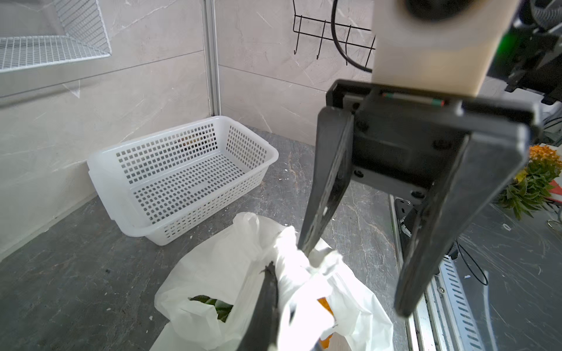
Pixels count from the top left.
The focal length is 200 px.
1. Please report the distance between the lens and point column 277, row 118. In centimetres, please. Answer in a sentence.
Relative to the camera, point column 277, row 118 sits at a depth of 80.6 centimeters.
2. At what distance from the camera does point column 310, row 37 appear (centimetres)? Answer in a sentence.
In camera coordinates, point column 310, row 37 has a depth of 62.7 centimeters.
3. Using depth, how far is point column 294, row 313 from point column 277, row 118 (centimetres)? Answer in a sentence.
The actual distance between point column 294, row 313 and point column 277, row 118 is close to 77.6 centimeters.
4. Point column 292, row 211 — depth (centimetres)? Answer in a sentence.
The z-distance from the camera to point column 292, row 211 is 51.2 centimeters.
